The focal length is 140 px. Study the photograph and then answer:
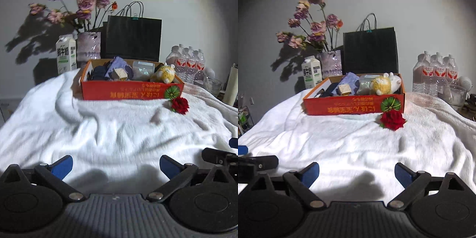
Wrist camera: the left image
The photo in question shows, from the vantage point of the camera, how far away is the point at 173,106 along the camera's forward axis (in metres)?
0.372

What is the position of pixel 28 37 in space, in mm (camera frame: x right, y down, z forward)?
(-572, -529, 614)

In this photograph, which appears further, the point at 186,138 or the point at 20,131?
the point at 20,131

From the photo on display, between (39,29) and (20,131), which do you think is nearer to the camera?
(20,131)

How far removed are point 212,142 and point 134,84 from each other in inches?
10.29

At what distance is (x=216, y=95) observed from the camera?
17.73 inches

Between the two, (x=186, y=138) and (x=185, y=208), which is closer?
(x=185, y=208)

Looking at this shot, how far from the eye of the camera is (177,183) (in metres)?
0.069

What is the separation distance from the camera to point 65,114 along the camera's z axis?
0.332 m

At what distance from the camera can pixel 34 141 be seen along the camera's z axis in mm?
239

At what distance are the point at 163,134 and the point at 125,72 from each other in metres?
0.282

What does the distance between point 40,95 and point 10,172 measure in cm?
34.8

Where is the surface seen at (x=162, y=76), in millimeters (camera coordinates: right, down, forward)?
(131, -129, 380)

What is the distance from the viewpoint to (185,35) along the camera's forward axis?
586 millimetres

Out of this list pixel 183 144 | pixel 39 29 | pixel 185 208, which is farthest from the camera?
pixel 39 29

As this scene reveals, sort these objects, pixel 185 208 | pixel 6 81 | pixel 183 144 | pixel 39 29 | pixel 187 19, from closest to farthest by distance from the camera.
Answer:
1. pixel 185 208
2. pixel 183 144
3. pixel 187 19
4. pixel 39 29
5. pixel 6 81

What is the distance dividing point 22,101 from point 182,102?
47.7 cm

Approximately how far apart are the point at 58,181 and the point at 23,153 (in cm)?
20.8

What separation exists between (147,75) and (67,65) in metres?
0.358

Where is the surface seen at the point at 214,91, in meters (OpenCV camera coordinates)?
(0.390, -0.115, 0.448)

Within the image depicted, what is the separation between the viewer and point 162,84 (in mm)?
392

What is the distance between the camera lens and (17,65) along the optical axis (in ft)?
2.330

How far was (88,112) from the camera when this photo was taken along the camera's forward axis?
1.117 feet
